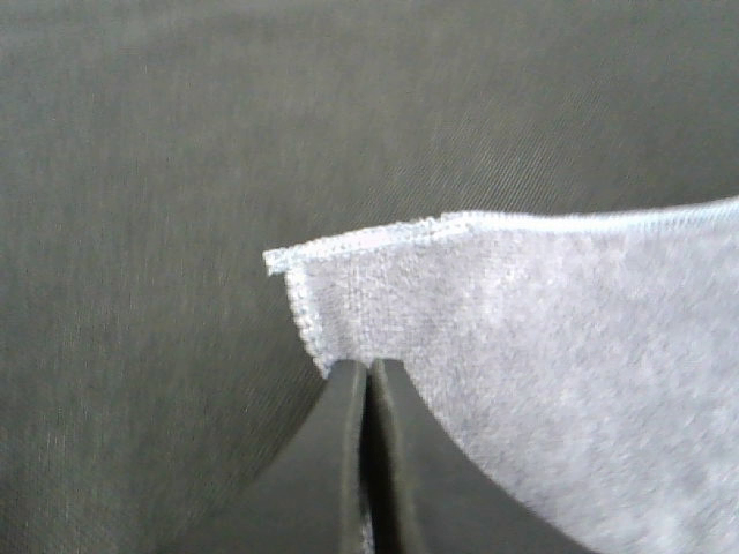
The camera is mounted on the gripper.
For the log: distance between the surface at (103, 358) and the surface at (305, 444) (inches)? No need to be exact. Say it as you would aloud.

Six inches.

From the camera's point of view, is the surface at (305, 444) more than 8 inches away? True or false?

False.

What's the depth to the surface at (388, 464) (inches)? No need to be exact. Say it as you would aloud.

Three inches.

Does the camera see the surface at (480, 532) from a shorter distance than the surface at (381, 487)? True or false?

True.

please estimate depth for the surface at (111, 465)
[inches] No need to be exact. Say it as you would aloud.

Eight inches.

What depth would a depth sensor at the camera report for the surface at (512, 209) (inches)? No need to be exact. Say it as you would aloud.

Ten inches.

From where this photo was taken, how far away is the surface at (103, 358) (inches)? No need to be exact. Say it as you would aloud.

Nine inches.

